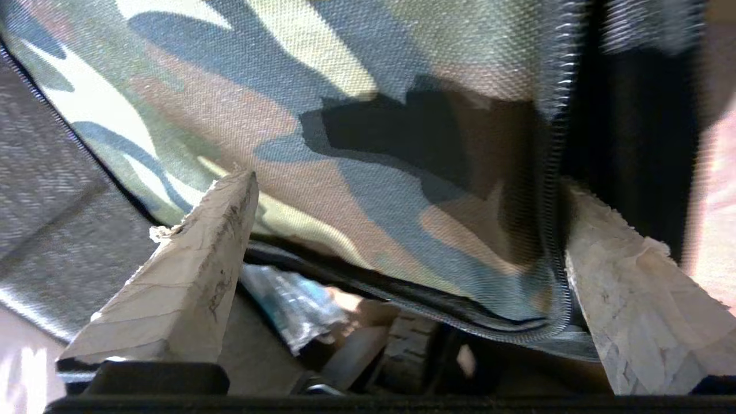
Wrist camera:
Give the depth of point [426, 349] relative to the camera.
0.430 m
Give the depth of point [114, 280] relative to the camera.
0.575 m
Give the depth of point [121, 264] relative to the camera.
0.580 m
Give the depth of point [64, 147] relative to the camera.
0.493 m
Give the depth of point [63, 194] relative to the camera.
0.497 m
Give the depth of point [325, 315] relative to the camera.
0.700 m
